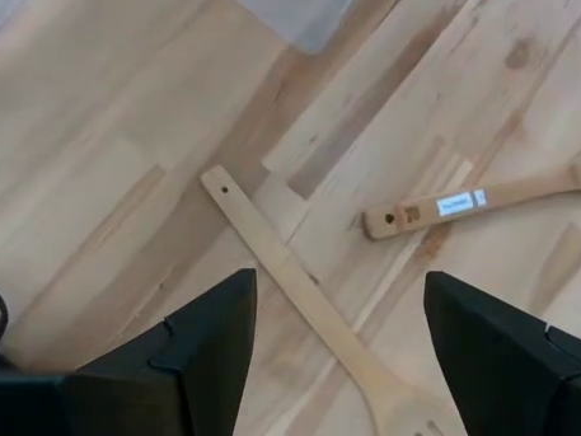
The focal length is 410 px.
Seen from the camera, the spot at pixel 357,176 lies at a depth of 12 in.
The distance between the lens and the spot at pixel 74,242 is 11 in.
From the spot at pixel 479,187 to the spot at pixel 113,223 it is 11 in.
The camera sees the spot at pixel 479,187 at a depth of 13 in.
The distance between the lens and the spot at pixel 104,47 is 12 in.
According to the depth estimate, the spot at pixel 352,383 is 12 in from the camera.
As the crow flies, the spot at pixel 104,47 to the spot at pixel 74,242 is 6 in.
